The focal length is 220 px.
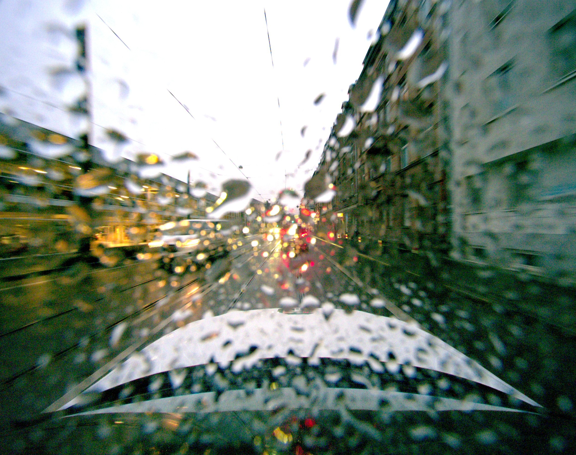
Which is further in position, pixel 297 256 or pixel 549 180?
pixel 297 256

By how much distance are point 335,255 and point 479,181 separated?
267 inches

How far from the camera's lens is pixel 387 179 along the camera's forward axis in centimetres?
1435

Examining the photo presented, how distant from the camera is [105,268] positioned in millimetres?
10443

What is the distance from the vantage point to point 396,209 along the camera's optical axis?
1414cm

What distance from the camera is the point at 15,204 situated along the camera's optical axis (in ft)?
37.0

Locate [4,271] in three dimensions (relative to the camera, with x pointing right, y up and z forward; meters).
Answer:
(-10.32, -1.60, 7.72)

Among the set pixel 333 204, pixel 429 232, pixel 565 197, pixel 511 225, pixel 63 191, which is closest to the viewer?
pixel 565 197

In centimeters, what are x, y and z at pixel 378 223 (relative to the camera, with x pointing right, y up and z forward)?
(687, 19, 1721)

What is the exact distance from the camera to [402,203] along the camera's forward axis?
13663 millimetres

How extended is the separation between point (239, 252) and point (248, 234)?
93.8ft

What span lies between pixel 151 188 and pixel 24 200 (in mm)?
13253

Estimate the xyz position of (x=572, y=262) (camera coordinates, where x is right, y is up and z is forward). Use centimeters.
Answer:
(691, -87, 531)

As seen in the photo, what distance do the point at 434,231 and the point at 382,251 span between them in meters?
3.02

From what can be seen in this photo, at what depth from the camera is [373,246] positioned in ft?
34.7

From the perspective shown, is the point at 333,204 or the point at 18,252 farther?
the point at 333,204

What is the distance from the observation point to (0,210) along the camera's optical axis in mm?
11009

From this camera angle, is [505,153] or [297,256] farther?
[297,256]

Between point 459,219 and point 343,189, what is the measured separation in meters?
19.8

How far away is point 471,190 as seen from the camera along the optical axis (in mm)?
8431

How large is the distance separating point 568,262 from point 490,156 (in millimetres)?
3423

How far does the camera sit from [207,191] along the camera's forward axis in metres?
33.3

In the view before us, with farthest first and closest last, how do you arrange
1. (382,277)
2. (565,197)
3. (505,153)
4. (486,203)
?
(382,277), (486,203), (505,153), (565,197)
